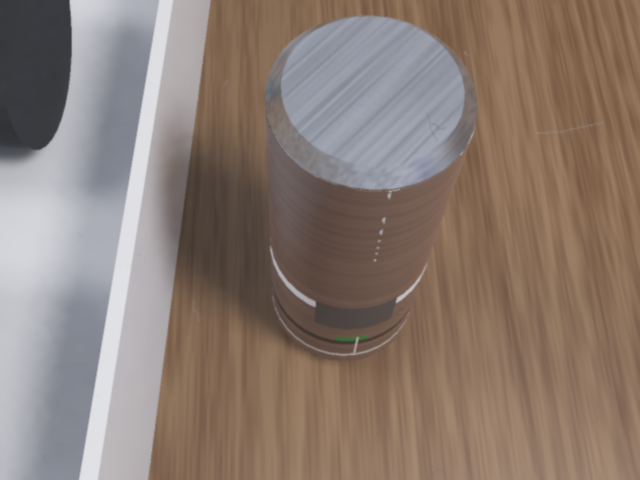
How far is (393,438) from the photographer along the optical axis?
0.977 ft

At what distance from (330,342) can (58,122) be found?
0.15 m

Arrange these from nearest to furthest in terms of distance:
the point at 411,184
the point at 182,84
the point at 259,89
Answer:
the point at 411,184
the point at 182,84
the point at 259,89

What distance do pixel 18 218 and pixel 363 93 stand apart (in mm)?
185

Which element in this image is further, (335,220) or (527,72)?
(527,72)

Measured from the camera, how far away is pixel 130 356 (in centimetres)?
24.8

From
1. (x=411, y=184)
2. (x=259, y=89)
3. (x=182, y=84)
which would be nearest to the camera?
(x=411, y=184)

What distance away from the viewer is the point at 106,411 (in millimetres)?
223

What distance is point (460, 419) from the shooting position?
302 millimetres

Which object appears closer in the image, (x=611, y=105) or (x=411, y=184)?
(x=411, y=184)

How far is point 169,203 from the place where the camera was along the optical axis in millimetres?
303

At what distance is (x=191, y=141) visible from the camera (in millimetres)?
350

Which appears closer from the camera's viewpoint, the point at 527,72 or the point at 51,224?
the point at 51,224

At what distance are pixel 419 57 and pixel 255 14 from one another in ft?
0.64

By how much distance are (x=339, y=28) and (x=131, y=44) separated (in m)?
0.19

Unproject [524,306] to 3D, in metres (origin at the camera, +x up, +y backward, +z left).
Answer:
(-0.026, -0.323, -0.080)

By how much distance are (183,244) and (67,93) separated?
8.8 cm

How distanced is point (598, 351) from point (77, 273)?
202mm

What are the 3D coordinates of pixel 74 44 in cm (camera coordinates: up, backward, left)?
(8.7, -36.9, 11.0)

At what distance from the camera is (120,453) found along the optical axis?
241mm

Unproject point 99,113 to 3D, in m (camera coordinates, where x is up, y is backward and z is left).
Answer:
(0.054, -0.353, 0.094)

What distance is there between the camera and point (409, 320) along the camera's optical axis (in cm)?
31.8

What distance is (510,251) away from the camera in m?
0.33
